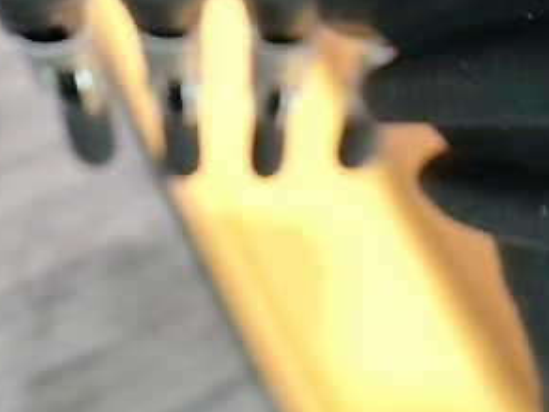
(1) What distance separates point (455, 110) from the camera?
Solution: Around 7.1 cm.
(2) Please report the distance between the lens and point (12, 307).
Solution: Around 51.8 cm.
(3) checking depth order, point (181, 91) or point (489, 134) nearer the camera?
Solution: Point (489, 134).
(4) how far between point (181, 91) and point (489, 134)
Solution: Around 10.7 cm.
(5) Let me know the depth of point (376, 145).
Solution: Around 17.8 cm.
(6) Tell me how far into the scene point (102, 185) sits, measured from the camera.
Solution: Around 59.5 cm.
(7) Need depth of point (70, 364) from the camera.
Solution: Around 52.1 cm.
